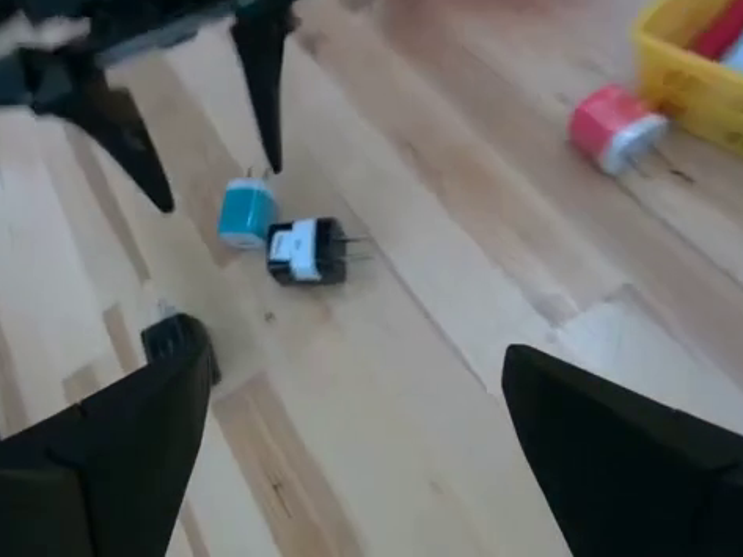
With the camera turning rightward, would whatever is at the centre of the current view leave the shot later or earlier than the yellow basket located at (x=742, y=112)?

Earlier.

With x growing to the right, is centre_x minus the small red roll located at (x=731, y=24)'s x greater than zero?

No.

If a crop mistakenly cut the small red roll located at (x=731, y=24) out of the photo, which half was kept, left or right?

Left.

